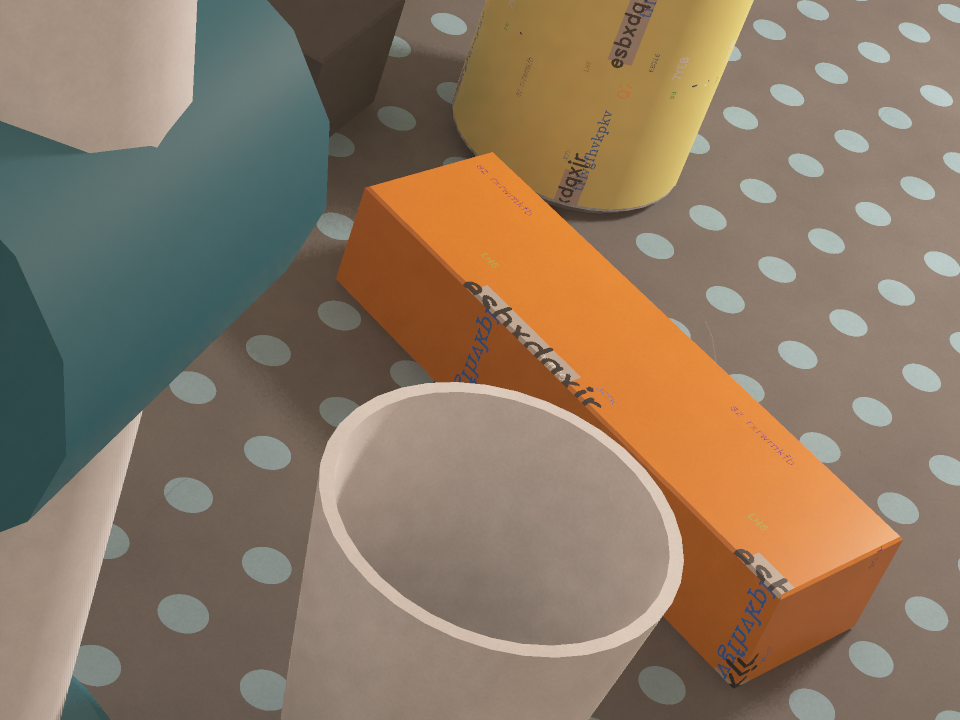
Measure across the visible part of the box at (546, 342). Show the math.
Physical span ≈ 16.9 cm
Opposite edges: (386, 182), (838, 634)
Span in pixels = √((838 − 386)² + (634 − 182)²) = 639 px
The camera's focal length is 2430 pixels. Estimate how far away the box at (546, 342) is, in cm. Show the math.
Depth = focal length × physical span / span in pixels = 2430 × 16.9 / 639 = 64.3 cm
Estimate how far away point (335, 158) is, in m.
0.716
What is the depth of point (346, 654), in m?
0.478
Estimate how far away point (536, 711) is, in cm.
47.4
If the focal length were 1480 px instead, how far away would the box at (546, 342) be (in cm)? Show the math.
Depth = focal length × physical span / span in pixels = 1480 × 16.9 / 639 = 39.1 cm
